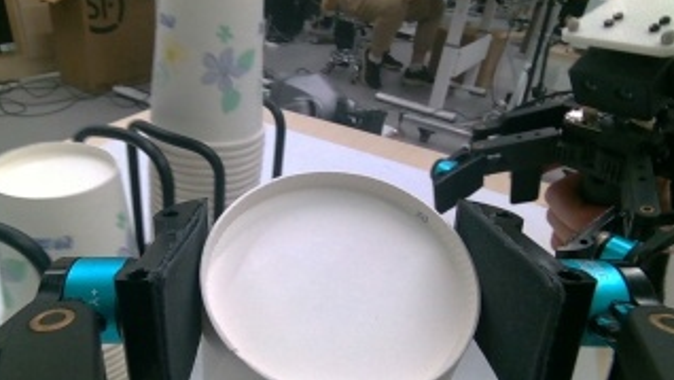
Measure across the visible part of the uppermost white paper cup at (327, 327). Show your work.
Real size ≈ 4.8 cm
Edge pixels: (207, 326), (472, 329)
Size in the image = √((472 − 207)² + (329 − 326)²) = 265 px
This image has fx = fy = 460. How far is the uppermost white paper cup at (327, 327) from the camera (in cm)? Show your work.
Depth = focal length × real size ÷ size in the image = 460 × 4.8 ÷ 265 = 8.3 cm
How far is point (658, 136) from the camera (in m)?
0.23
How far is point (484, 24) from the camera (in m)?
2.90
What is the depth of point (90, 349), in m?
0.06
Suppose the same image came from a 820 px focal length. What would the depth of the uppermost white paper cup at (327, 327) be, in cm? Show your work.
Depth = focal length × real size ÷ size in the image = 820 × 4.8 ÷ 265 = 14.9 cm
